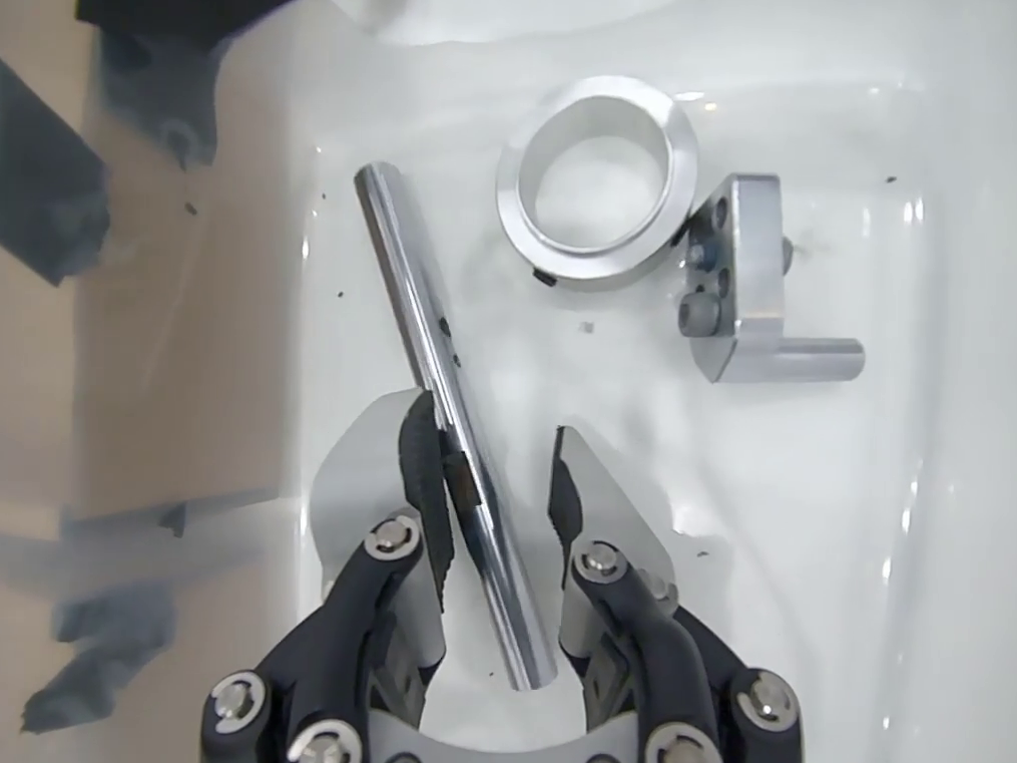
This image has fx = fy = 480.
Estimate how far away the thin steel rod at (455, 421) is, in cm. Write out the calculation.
Real size ≈ 15.0 cm
Endpoints: (376, 163), (538, 688)
Size in pixels = √((538 − 376)² + (688 − 163)²) = 549 px
Distance from the camera = focal length × real size ÷ size in pixels = 480 × 15.0 ÷ 549 = 13.1 cm
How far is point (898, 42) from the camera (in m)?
0.104
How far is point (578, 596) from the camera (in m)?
0.085
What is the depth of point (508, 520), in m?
0.130
